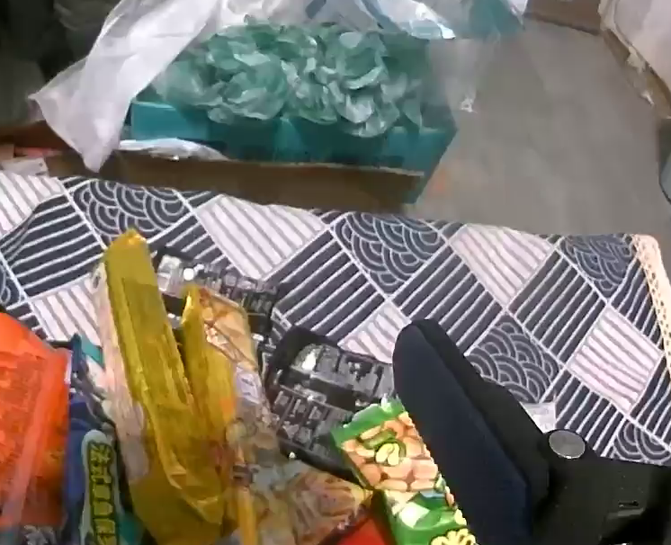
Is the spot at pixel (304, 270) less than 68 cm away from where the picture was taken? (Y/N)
Y.
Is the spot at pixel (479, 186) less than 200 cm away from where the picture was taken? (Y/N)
Y.
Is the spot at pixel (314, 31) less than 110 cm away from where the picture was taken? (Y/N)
Y.
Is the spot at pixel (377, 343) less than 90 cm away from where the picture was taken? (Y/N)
Y.
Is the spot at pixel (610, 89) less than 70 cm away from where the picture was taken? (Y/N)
N.
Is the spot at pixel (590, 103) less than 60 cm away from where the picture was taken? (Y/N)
N.
